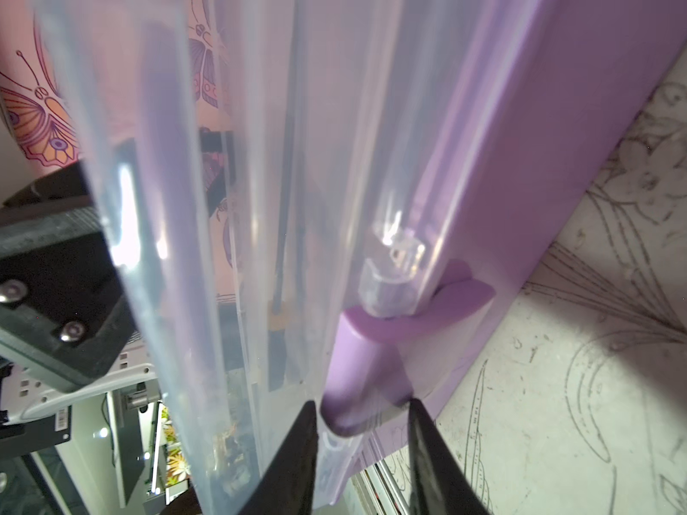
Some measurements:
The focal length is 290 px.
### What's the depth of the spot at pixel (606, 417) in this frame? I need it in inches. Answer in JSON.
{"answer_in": 3.7}

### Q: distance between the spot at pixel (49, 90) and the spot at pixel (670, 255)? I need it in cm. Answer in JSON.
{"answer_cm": 72.9}

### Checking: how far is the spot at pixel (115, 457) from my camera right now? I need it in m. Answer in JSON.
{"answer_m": 0.799}

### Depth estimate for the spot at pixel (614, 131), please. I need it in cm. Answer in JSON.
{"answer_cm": 8.0}

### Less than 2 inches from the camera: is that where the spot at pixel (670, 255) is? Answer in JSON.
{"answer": false}

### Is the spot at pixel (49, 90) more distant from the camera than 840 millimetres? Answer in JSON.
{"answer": false}

